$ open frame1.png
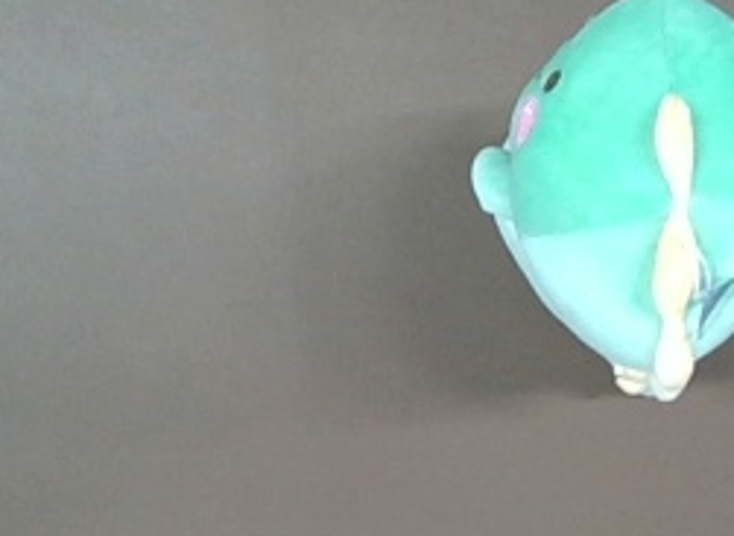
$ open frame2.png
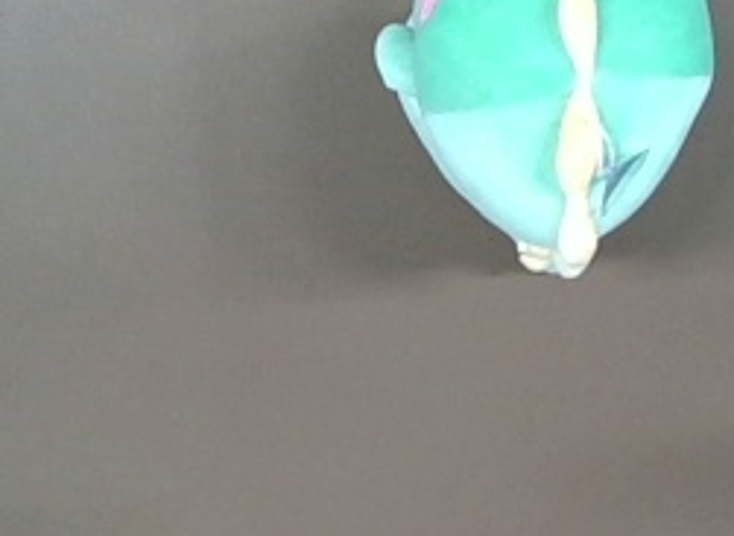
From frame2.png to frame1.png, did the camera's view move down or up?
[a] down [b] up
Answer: b
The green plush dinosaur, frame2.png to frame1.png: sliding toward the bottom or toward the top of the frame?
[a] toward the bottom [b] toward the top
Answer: a
